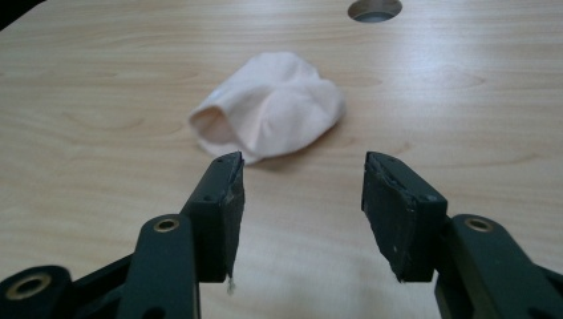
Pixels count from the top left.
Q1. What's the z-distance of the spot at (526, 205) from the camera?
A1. Roughly 143mm.

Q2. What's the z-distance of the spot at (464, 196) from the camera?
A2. Roughly 152mm.

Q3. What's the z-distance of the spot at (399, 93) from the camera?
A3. Roughly 203mm.

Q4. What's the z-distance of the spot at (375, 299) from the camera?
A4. Roughly 133mm.

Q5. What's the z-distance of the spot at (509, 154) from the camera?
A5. Roughly 161mm.

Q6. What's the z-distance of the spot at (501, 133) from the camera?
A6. Roughly 169mm.

